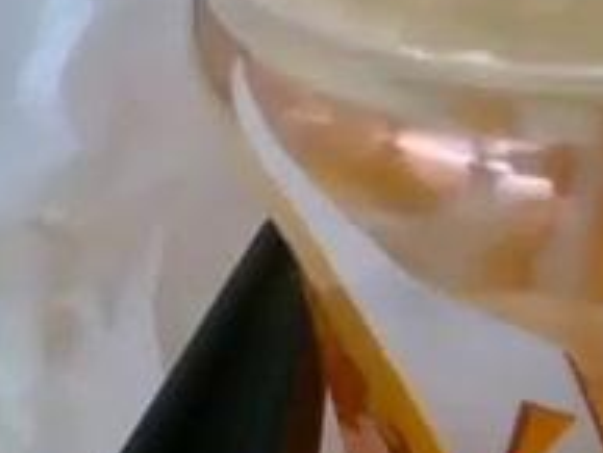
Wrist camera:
Judging by eye, the spot at (254, 417) is 9.1 cm from the camera.
The Euclidean distance from the spot at (20, 385) to the spot at (254, 417) measures 2.7 cm.
The direct distance between the spot at (79, 95) and the spot at (242, 417) works out to 3.9 cm.
In this image, the depth of the spot at (4, 89) is roughly 11.1 cm.
The distance from the camera to the spot at (79, 95) is 11.1 cm.
The spot at (23, 210) lies at roughly 10.8 cm from the camera.
The range from the camera to the spot at (60, 429) is 10.6 cm.
